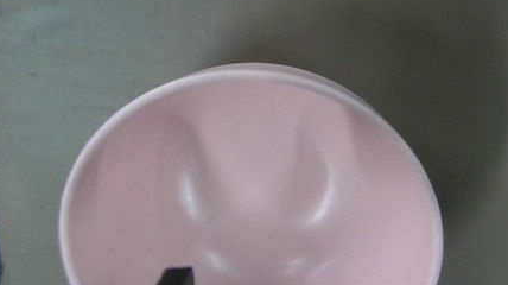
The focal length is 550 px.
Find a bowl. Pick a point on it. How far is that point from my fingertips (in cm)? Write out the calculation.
Where the fingertips would meet: pixel (359, 277), depth ≈ 16.0 cm
Bowl: pixel (253, 175), depth ≈ 22.0 cm
Forward = object depth - fingertip depth = 22.0 - 16.0 = 6.0 cm
Right of the fingertips ≈ -3.8 cm
Down from the fingertips ≈ -1.9 cm
Straight-line distance = √(forward² + right² + down²) = √(6.0² + (-3.8)² + (-1.9)²) = 7.4 cm
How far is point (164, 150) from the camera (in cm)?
21.1
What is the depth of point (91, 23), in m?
0.206
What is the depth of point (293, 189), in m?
0.221
